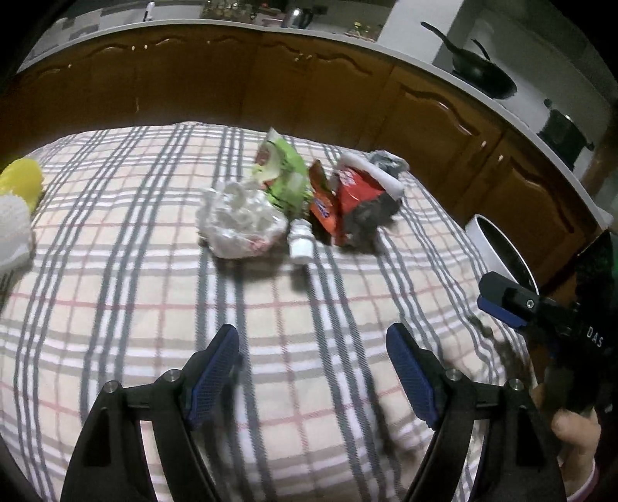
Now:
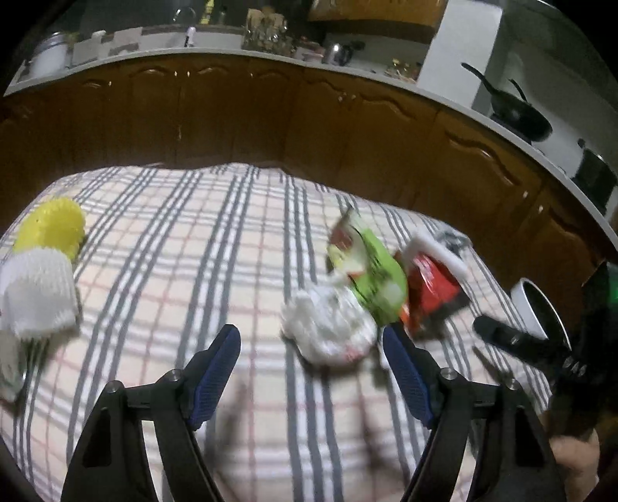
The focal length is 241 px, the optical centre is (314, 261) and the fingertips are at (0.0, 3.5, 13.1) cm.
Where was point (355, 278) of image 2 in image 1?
[270, 184]
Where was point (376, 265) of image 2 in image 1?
[284, 164]
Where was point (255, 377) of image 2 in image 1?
[169, 278]
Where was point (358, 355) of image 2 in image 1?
[263, 244]
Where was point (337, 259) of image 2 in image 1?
[257, 173]
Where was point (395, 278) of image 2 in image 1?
[298, 169]
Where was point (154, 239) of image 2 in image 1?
[100, 181]
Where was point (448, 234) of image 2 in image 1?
[382, 157]
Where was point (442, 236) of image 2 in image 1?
[376, 158]
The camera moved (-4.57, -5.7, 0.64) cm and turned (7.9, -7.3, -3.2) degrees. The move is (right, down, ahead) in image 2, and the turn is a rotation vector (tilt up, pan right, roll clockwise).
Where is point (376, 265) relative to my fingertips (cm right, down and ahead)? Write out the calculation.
In image 1: (284, 164)
Lens distortion: too large to triangulate
Depth by eye ≈ 18.6 cm
Right of the camera = (x - centre x) · depth / focal length = (376 - 314) · 18.6 / 241 = 4.8 cm
Down from the camera = (y - centre y) · depth / focal length = (265 - 261) · 18.6 / 241 = 0.3 cm
Offset = (right, down, depth) - fingertips = (4.8, 0.3, 18.6) - (0.0, 3.5, 13.1) = (4.8, -3.2, 5.5) cm
Between the fingers? no
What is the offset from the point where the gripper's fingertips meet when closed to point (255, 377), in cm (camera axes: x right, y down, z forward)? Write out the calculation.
In image 1: (169, 278)
Lens distortion: too large to triangulate
Depth by eye ≈ 16.3 cm
Right of the camera ≈ -4.4 cm
Down from the camera ≈ 8.7 cm
Offset = (right, down, depth) - fingertips = (-4.4, 8.7, 16.3) - (0.0, 3.5, 13.1) = (-4.4, 5.2, 3.2) cm
Between the fingers? no
